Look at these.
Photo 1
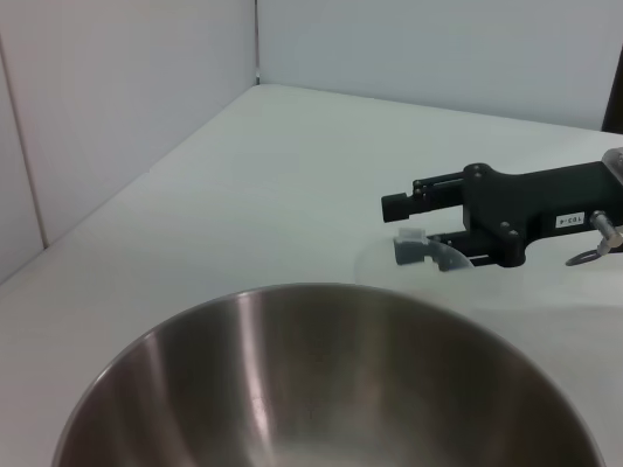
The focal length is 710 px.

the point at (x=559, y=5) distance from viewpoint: 714 millimeters
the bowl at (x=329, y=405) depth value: 393 millimeters
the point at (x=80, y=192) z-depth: 586 millimeters
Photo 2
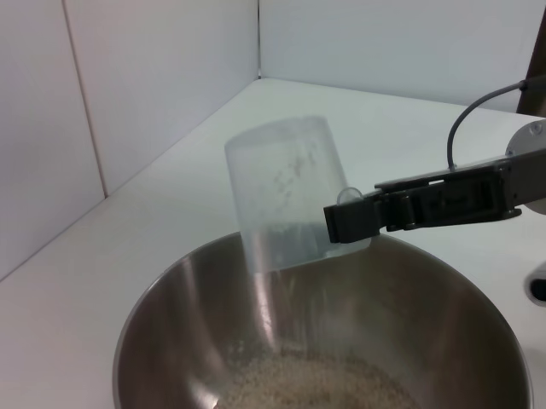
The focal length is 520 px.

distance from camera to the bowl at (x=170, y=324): 327 millimeters
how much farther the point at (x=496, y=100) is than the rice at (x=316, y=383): 380 millimeters
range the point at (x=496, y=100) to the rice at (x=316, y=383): 551 millimeters
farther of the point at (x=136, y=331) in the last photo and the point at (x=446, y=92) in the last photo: the point at (x=446, y=92) in the last photo
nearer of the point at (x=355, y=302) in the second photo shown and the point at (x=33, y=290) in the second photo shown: the point at (x=355, y=302) in the second photo shown
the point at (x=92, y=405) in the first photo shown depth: 303 millimeters
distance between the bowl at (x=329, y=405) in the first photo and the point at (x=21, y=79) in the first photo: 309 millimeters
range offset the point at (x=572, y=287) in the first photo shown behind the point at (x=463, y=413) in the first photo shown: 164 millimeters
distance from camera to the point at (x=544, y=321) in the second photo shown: 413 millimeters
